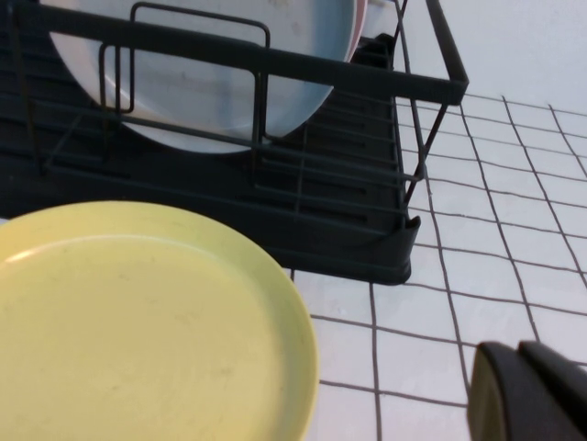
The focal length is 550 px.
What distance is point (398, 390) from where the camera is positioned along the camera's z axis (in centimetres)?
29.2

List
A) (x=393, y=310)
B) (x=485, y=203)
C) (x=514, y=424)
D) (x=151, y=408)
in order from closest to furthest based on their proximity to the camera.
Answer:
(x=514, y=424) → (x=151, y=408) → (x=393, y=310) → (x=485, y=203)

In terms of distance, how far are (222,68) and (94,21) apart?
0.130 m

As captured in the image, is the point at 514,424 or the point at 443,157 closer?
the point at 514,424

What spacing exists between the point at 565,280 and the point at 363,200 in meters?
0.147

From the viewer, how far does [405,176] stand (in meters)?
0.334

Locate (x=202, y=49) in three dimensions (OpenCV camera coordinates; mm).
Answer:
(-38, -81, 254)

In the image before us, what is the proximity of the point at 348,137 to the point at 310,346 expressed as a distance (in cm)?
21.2

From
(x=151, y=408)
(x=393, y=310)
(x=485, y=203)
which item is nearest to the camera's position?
(x=151, y=408)

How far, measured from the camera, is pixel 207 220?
0.315 m

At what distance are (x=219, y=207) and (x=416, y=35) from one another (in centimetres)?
31.7

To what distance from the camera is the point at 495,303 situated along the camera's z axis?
1.150 ft

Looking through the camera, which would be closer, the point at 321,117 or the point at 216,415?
the point at 216,415

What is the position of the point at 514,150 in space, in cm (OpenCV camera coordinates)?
(20.1, -6.8, 49.4)

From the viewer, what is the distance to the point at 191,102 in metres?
0.382

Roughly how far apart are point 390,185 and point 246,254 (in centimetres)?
12.8

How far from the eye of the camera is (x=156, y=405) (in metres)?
0.255

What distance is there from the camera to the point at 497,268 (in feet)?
1.231

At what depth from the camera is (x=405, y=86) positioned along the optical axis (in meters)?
0.256

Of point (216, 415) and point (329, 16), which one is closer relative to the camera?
point (216, 415)

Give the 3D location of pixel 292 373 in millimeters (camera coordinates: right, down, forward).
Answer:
(3, 71, 270)

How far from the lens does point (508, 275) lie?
37.2 cm

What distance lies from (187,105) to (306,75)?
0.487ft
